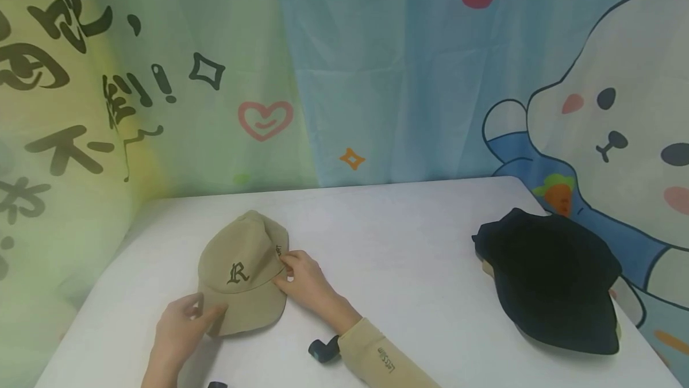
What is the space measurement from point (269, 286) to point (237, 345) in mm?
116

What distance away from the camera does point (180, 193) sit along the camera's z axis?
718 mm

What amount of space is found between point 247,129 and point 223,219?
25.1 centimetres

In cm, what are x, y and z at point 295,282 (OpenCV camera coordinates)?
(-8.7, 17.3, 49.1)

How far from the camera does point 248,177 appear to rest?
28.62 inches

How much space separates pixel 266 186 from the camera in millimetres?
757

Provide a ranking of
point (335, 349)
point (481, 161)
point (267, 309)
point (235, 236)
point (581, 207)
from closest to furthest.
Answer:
point (335, 349)
point (267, 309)
point (235, 236)
point (581, 207)
point (481, 161)

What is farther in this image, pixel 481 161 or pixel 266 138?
pixel 481 161

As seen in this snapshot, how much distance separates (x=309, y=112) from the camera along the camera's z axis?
0.59 meters

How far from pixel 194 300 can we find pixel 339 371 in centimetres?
28.1

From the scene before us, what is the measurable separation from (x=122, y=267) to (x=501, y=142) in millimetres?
909

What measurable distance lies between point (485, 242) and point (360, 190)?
0.31 metres

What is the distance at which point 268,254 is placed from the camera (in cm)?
54.8

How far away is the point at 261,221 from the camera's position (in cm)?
57.9

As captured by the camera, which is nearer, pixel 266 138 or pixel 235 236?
pixel 235 236

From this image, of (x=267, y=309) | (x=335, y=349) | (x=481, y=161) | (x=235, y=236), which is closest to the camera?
(x=335, y=349)

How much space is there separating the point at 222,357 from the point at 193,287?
7.61 inches

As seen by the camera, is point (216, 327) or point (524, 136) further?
point (524, 136)

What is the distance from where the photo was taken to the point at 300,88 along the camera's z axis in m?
0.56

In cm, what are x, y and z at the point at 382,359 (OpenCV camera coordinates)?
(5.2, 25.4, 38.8)

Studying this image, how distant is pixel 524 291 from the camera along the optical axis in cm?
50.6

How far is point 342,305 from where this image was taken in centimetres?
45.0

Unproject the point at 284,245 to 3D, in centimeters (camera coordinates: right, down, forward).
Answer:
(-13.0, 12.4, 60.7)
